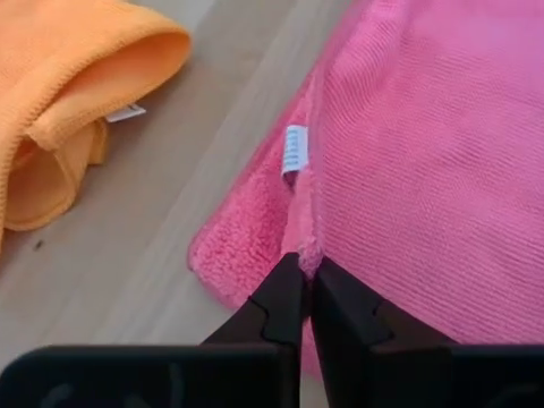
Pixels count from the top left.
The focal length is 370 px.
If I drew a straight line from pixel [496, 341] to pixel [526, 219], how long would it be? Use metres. Looks like 0.049 m.
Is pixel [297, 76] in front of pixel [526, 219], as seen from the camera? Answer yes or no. no
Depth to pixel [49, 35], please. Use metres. Around 0.183 m.
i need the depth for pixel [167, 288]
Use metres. Roughly 0.147 m.
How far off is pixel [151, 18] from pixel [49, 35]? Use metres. The distance is about 0.053 m.
